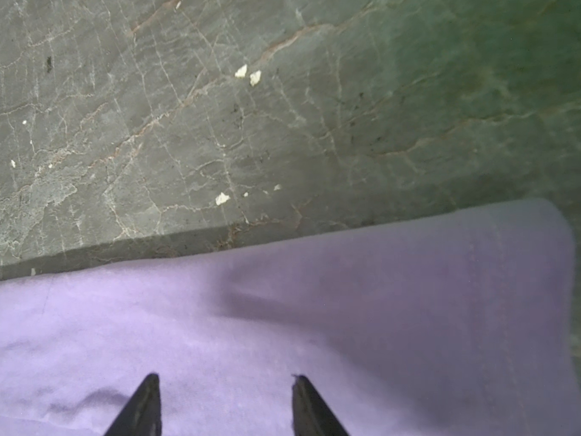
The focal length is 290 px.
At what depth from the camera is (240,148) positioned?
0.12 m

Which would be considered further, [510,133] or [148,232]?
[148,232]

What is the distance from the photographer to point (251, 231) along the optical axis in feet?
0.41

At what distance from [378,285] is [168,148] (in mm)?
108

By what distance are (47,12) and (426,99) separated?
0.21 meters

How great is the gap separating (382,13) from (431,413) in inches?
5.34

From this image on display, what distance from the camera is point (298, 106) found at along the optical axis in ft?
0.40

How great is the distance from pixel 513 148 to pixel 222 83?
10.8cm

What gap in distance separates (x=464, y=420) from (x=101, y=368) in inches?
6.34

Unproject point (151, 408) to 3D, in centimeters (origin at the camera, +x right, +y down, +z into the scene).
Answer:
(-3.7, 4.8, 7.0)

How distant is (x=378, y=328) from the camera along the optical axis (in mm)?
115

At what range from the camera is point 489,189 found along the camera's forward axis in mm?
111

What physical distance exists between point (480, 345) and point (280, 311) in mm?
67

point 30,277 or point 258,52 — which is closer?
point 258,52

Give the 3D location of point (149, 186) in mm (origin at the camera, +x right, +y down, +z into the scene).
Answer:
(-71, -15, 133)

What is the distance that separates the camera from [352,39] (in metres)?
0.12

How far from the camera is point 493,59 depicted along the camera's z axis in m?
0.11

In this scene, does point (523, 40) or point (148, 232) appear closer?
point (523, 40)

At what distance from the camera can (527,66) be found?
4.33 inches

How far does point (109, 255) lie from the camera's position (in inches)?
5.38

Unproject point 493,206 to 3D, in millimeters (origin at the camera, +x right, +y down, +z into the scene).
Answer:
(64, -3, 111)
